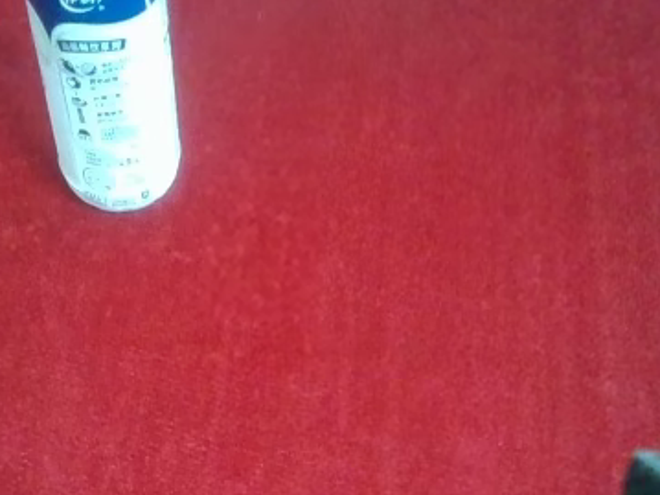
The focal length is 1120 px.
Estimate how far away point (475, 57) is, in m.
0.511
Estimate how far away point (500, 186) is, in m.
0.471
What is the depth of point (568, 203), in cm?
46.6
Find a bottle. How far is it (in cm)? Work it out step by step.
Location: (100, 54)
Edges: (31, 34), (168, 18)
Apparent size = √((168 − 31)² + (34 − 18)²) = 138 px
Physical size ≈ 4.8 cm
Distance from the camera = focal length × physical size ÷ apparent size = 1120 × 4.8 ÷ 138 = 39.0 cm
